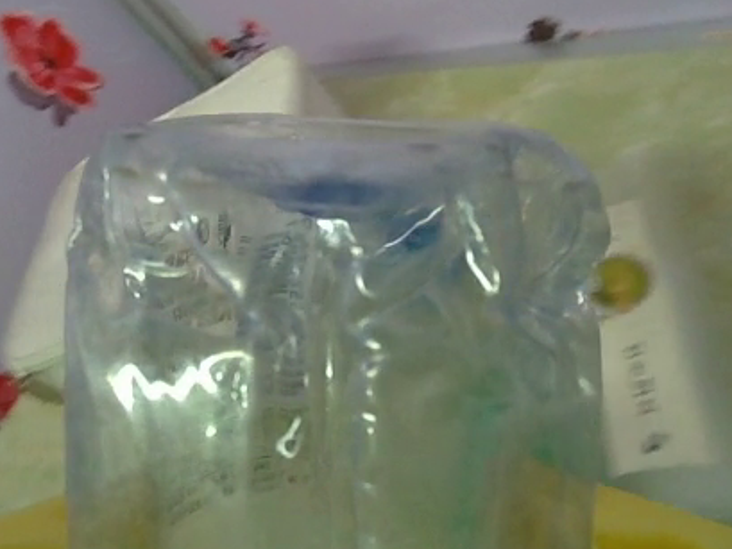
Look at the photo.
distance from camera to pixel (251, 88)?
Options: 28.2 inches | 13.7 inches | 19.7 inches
19.7 inches
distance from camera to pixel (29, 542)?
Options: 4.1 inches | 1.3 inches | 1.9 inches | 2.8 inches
2.8 inches
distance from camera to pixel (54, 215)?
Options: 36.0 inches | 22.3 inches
22.3 inches
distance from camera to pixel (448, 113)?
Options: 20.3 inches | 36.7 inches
20.3 inches
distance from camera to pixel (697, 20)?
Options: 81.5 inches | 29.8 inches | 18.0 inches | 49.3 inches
18.0 inches
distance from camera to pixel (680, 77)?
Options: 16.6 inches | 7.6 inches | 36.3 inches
16.6 inches
